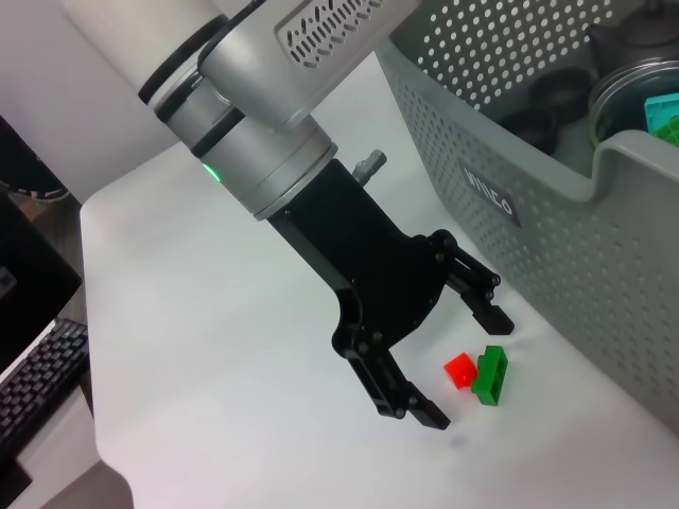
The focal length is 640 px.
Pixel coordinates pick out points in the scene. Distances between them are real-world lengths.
distance between the point at [266, 371] and the point at [662, 356]: 268 mm
estimated depth of the point at [641, 59]: 448 mm
the point at [646, 17] range from camera: 458 mm
